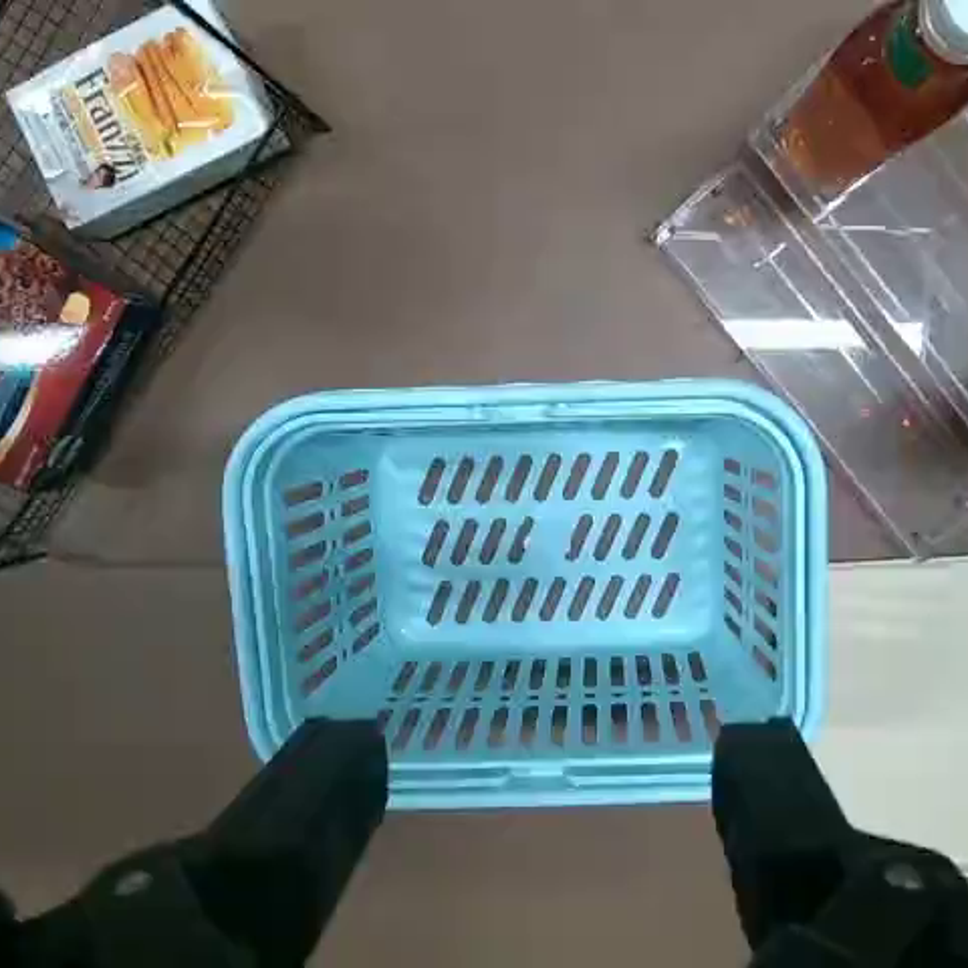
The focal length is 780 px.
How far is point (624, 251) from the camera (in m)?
0.569
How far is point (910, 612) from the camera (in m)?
0.604
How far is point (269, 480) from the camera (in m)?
0.426
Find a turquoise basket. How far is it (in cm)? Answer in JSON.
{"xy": [551, 583], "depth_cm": 60.0}
